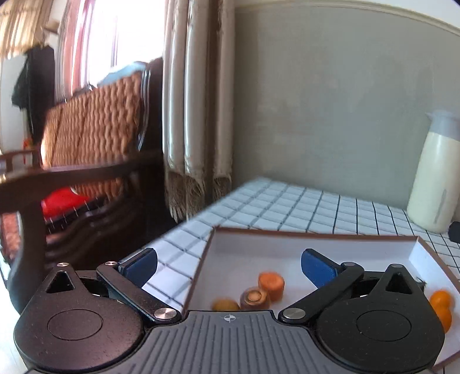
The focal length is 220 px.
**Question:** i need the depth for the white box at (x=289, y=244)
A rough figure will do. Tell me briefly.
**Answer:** Close to 277 millimetres.

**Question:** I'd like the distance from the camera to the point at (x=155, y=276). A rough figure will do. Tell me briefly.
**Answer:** Maybe 248 millimetres.

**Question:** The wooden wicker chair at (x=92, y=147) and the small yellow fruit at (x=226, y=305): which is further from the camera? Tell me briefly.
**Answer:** The wooden wicker chair is further away.

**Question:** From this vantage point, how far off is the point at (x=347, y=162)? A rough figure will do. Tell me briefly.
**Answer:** About 518 millimetres.

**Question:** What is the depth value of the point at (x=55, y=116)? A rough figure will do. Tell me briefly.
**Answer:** Roughly 1176 millimetres.

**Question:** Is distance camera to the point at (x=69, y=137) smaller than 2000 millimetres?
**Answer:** yes

